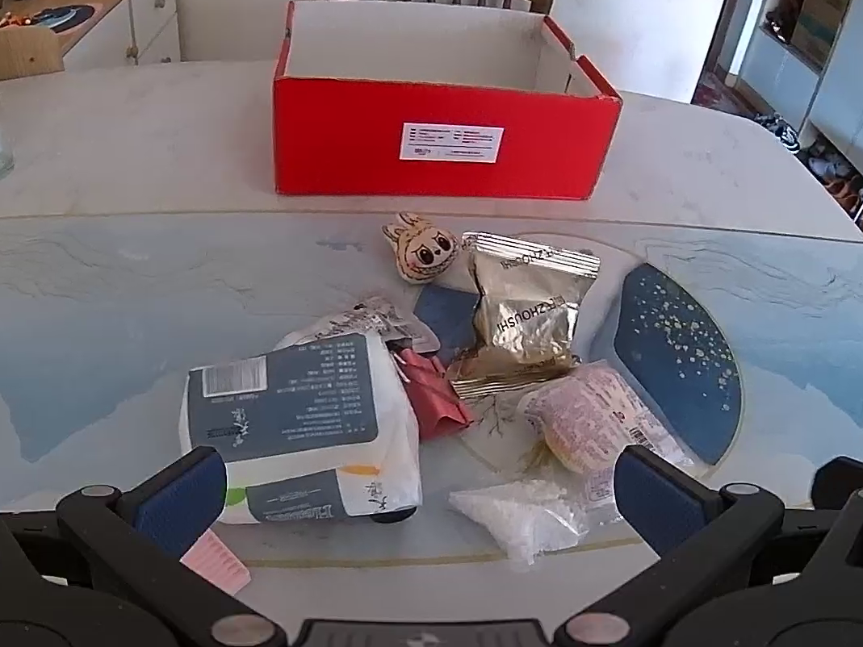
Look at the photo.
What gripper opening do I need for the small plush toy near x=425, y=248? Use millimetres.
50 millimetres
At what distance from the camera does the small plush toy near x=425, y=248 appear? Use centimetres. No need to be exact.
42 centimetres
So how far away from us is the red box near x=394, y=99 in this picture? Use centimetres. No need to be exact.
43 centimetres
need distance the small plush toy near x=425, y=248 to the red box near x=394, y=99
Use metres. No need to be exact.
0.12 metres
